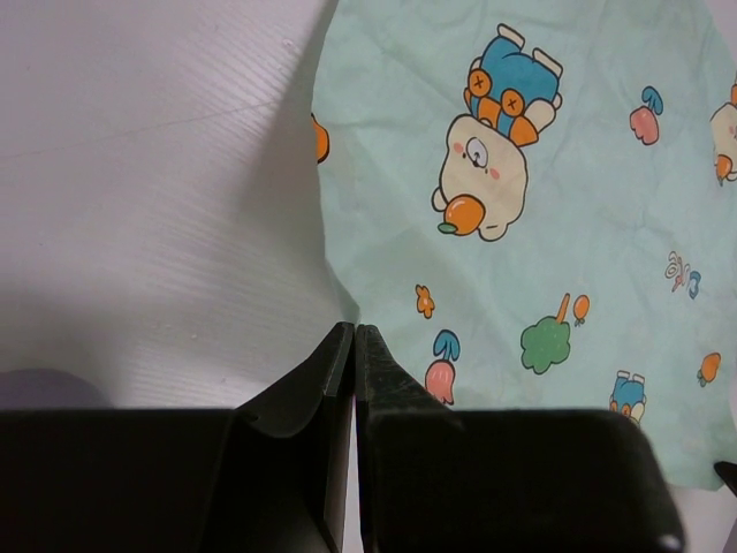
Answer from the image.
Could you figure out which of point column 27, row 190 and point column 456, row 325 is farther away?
point column 456, row 325
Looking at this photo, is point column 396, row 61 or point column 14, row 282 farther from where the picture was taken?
point column 396, row 61
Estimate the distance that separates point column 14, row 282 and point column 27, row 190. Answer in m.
0.033
